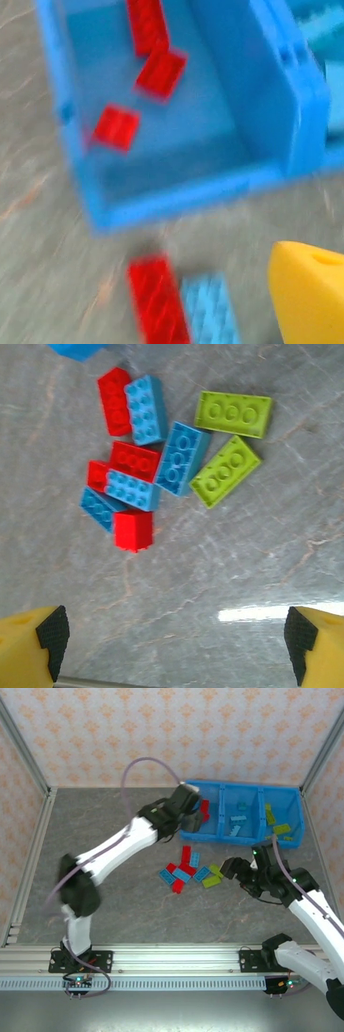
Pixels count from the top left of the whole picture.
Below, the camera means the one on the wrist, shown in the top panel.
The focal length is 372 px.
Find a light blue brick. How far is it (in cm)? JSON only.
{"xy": [210, 316], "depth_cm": 26.3}
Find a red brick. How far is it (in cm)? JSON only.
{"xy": [158, 300], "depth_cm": 26.8}
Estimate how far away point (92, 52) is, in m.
0.364
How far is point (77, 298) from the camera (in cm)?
28.9
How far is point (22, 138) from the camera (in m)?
0.340
